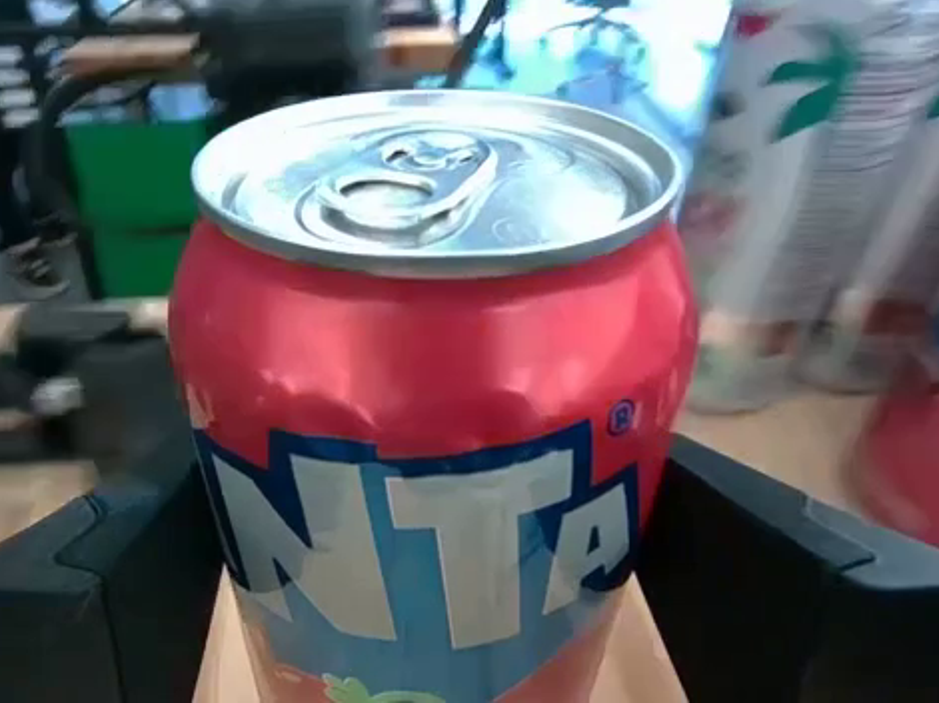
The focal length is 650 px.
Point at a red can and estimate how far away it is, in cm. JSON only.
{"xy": [430, 384], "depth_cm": 6.3}
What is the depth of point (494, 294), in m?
0.062
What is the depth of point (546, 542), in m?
0.072
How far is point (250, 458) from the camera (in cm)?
7.0
